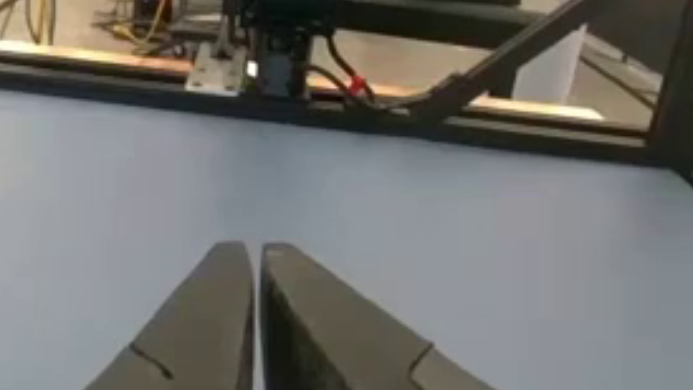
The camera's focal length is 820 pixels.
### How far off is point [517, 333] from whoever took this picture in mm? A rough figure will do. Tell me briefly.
I'd estimate 486 mm.

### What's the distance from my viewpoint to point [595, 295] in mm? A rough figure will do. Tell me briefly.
Around 548 mm.

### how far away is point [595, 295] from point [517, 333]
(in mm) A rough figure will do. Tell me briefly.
Somewhere around 86 mm.

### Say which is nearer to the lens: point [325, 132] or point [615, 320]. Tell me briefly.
Going with point [615, 320].

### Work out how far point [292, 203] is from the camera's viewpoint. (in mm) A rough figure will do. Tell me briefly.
I'd say 596 mm.

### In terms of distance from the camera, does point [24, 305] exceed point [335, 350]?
yep

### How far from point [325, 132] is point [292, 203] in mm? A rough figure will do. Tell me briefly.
Looks like 170 mm.

